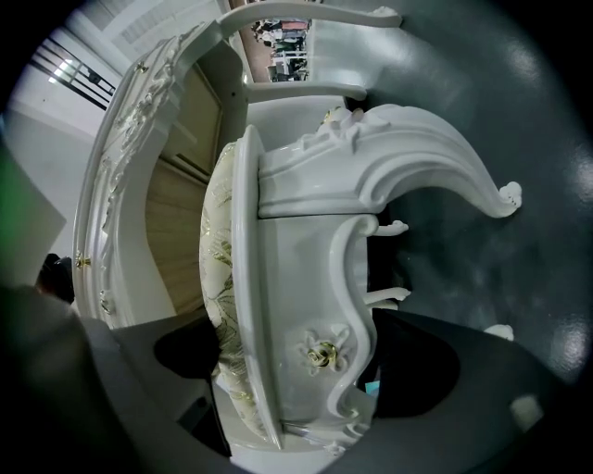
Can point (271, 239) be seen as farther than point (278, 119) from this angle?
No

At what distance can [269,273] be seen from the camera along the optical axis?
8.1 cm

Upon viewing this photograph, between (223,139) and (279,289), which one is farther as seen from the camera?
(223,139)

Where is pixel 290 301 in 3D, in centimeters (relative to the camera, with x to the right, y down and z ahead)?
(-0.4, 3.6, 7.8)

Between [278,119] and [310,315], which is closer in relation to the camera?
[310,315]

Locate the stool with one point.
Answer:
[306, 305]

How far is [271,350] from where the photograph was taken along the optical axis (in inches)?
3.07

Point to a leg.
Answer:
(435,147)

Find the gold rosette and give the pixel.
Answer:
[321, 352]

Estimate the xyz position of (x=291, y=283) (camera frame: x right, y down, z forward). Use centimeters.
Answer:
(-0.3, 2.5, 7.9)

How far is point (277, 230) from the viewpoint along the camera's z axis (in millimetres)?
81

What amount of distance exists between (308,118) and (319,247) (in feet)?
2.064

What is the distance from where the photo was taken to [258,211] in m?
0.082

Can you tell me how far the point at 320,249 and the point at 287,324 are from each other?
1.96 inches

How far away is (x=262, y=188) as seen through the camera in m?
0.085

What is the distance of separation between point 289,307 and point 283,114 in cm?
67.7

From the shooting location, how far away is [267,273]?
0.265 feet

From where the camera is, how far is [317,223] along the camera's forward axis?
7.7cm

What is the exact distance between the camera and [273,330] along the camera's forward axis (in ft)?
0.259

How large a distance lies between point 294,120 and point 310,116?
0.073 m
